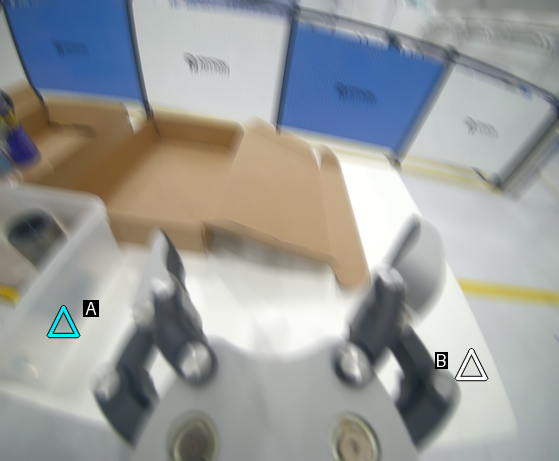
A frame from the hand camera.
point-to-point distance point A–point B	0.50 m.
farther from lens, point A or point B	Point B.
